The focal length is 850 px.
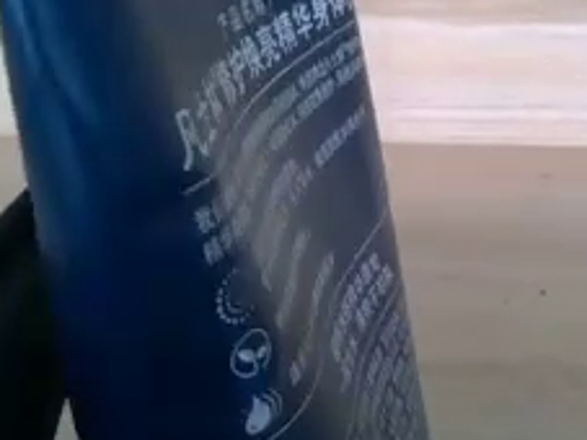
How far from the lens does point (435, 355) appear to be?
0.985 feet

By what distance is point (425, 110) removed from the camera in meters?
0.485

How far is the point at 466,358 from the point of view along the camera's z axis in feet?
0.969

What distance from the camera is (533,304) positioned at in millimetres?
317

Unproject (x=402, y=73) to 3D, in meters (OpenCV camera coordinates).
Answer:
(0.063, -0.084, 0.482)

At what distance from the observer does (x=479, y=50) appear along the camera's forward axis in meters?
0.459

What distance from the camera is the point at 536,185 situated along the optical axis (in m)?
0.411

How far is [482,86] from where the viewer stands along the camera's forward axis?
467mm

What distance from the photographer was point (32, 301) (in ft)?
0.306

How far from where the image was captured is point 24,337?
0.299 feet
